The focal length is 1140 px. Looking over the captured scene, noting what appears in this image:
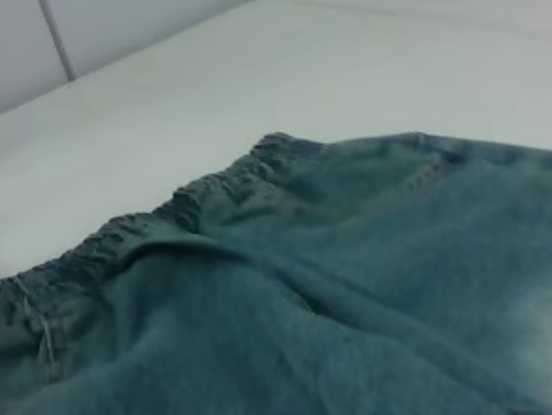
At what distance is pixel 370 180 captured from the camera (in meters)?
0.623

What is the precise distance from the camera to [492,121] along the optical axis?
65.3 cm

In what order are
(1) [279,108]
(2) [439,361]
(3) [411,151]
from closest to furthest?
(2) [439,361]
(3) [411,151]
(1) [279,108]

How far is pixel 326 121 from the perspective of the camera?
72.6cm

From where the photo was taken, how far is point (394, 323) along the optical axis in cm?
49.6

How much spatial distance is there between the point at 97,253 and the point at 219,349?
13.5 cm

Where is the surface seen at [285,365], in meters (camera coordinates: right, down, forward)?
(0.004, 0.067, 0.492)

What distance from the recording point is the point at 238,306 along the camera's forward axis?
0.541m

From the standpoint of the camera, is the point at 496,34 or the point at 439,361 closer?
the point at 439,361

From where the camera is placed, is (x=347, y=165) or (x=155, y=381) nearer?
(x=155, y=381)

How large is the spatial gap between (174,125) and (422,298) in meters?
0.337

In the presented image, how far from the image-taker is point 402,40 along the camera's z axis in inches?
32.14

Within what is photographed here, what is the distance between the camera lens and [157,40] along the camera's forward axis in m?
1.020

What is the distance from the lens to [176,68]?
927 millimetres

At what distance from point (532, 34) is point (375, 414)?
1.307 ft

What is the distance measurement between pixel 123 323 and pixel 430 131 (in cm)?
21.7

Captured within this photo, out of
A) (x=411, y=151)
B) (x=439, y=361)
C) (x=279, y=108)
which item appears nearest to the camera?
(x=439, y=361)

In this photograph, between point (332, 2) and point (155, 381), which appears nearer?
point (155, 381)

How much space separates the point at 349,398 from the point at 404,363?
0.084 feet

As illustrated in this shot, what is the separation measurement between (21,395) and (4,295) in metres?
0.098

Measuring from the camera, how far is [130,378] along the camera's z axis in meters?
0.518

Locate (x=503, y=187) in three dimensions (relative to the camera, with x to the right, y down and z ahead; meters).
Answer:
(0.111, -0.010, 0.576)

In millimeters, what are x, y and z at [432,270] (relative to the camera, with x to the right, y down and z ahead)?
(70, 28, 529)
